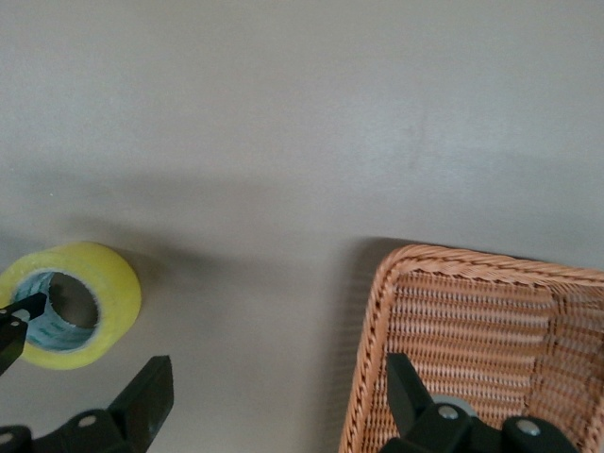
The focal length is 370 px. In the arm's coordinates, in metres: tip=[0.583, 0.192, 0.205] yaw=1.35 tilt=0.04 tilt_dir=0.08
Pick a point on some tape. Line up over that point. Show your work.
Tape: pixel (71, 302)
Where the gripper would land: (288, 261)
Error right in the image ≈ -0.204 m
Error up in the image ≈ -0.036 m
Image right, in the arm's axes = (cos(yaw), sin(yaw)) = (cos(1.35), sin(1.35)) = (0.219, 0.976)
Image up, in the arm's axes = (-sin(yaw), cos(yaw)) = (-0.976, 0.219)
Move = error right × image right + error up × image up = -0.204 × (0.219, 0.976) + (-0.036) × (-0.976, 0.219) = (-0.010, -0.207) m
New position = tip + move = (0.583, 0.192) + (-0.010, -0.207) = (0.573, -0.015) m
Distance to move = √((-0.010)² + (-0.207)²) = 0.207 m
Lined up already (within 0.02 m)? 0.207 ≥ 0.02, so no
